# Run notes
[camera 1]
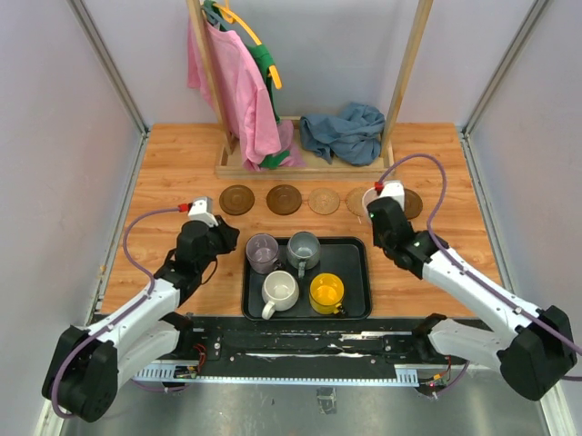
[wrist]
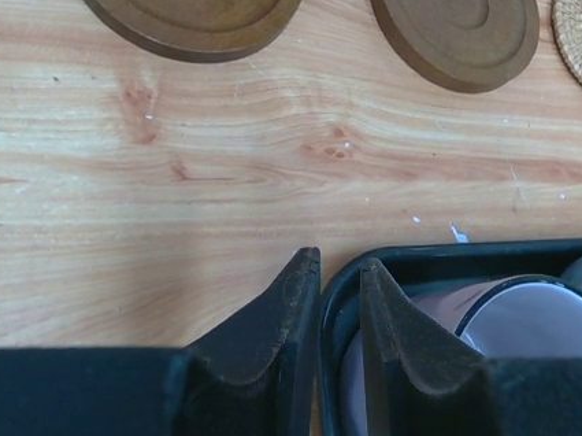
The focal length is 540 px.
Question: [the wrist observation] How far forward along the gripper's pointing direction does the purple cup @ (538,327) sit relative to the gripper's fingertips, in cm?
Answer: 1.6 cm

